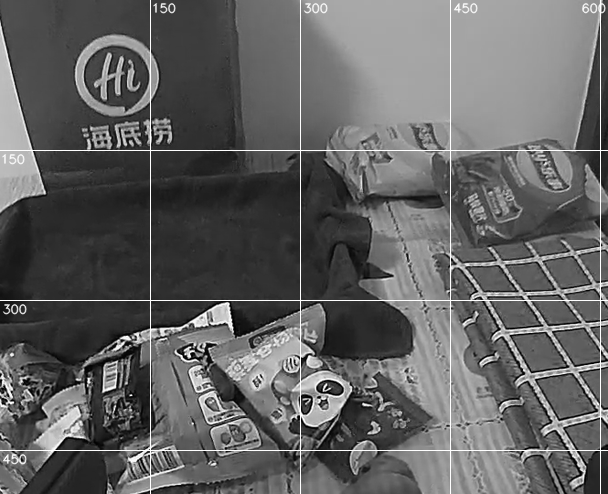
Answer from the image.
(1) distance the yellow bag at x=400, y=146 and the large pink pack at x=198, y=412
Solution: Looks like 38.1 cm.
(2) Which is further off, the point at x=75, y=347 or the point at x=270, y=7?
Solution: That would be the point at x=270, y=7.
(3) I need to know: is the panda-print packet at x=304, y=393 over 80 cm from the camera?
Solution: nope
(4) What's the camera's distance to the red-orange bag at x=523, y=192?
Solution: The red-orange bag at x=523, y=192 sits about 52.5 cm away.
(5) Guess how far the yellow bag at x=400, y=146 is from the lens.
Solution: That's 59.8 cm.
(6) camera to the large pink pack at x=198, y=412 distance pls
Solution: I'd estimate 32.6 cm.
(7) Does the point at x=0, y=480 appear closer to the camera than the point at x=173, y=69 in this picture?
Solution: yep
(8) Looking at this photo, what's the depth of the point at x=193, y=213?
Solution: The camera is 56.8 cm from the point at x=193, y=213.
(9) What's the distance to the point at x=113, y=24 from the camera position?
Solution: 47.6 cm or so.
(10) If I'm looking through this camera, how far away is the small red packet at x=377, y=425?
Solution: Approximately 34.5 cm.
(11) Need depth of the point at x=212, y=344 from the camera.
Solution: That's 37.0 cm.
